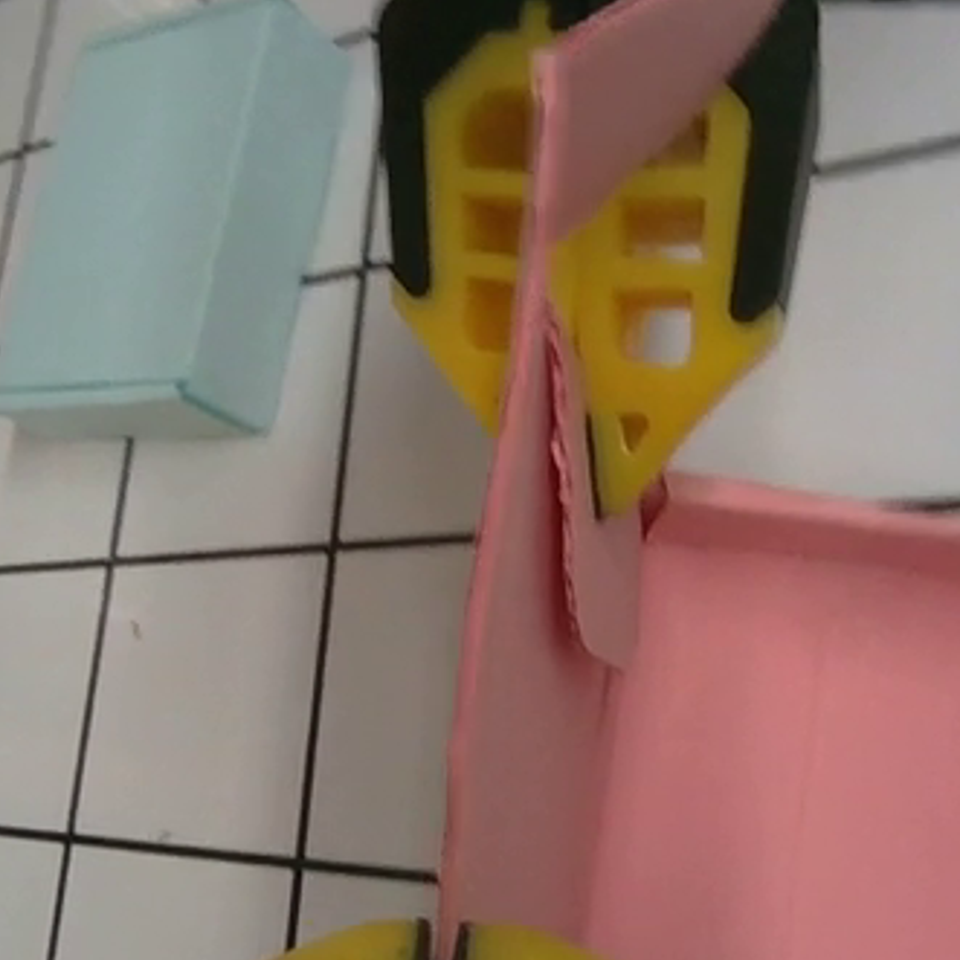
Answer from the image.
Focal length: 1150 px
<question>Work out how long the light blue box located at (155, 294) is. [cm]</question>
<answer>15.6 centimeters</answer>
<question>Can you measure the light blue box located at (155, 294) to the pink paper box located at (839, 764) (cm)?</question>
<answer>26.2 centimeters</answer>
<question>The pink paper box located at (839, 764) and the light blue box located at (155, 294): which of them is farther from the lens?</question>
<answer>the light blue box</answer>
